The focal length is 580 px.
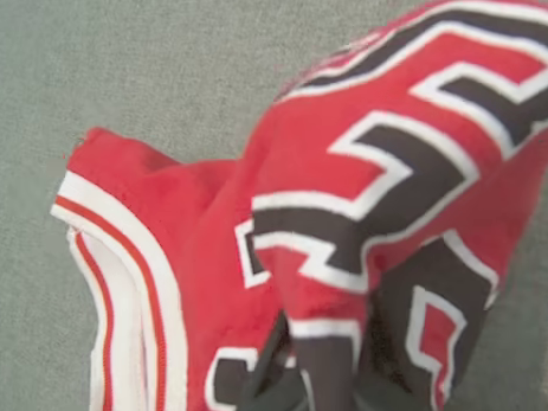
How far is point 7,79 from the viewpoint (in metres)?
0.407

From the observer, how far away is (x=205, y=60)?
259 millimetres

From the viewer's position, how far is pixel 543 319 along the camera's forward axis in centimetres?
13.5

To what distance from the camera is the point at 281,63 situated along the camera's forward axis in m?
0.225

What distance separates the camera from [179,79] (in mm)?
268

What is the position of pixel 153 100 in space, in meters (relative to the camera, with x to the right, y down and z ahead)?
(-0.055, -0.048, 0.279)

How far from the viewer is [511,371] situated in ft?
0.449

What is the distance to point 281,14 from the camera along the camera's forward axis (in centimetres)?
23.4

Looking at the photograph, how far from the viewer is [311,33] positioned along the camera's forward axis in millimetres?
219

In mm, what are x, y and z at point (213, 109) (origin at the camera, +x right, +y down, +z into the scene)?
(-24, -38, 246)

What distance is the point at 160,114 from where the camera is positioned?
271 mm

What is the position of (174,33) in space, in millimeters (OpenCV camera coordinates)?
(-45, -78, 282)
